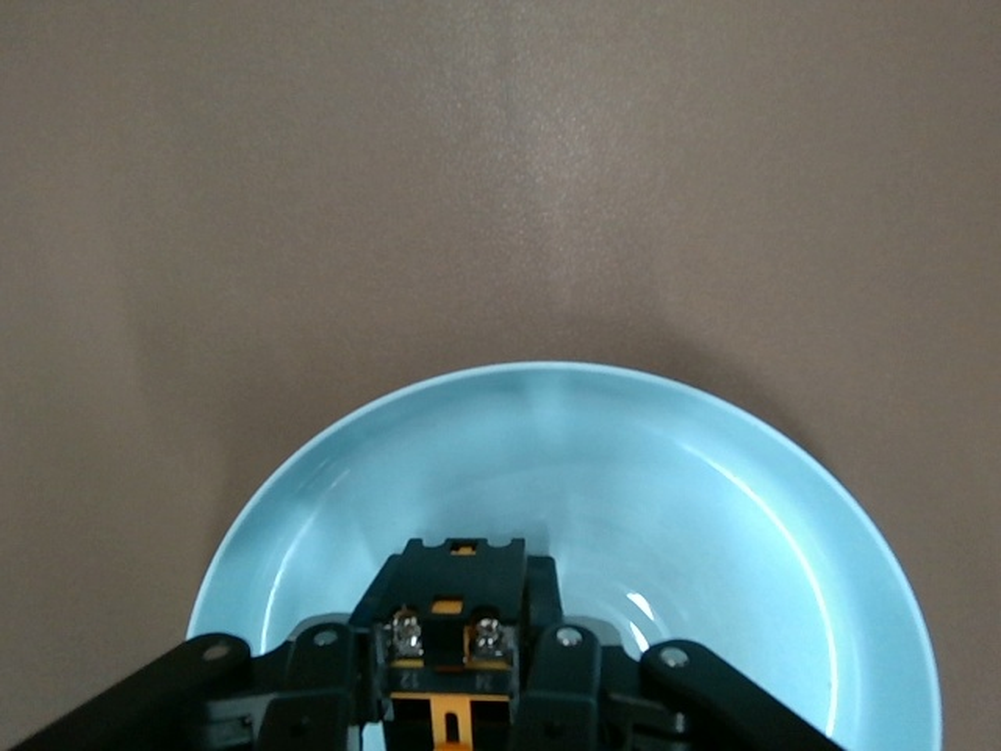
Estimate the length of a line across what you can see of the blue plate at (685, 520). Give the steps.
Actual span ≈ 15.3 cm
Opposite edges: (267, 482), (909, 587)
Span in pixels = √((909 - 267)² + (587 - 482)²) = 651 px
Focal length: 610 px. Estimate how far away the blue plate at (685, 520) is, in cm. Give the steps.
Distance = focal length · actual span / span in pixels = 610 · 15.3 / 651 = 14.3 cm
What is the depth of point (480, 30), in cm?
14.9
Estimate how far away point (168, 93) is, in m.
0.154
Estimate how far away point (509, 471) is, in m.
0.157
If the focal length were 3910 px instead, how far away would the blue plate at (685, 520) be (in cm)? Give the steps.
Distance = focal length · actual span / span in pixels = 3910 · 15.3 / 651 = 91.9 cm
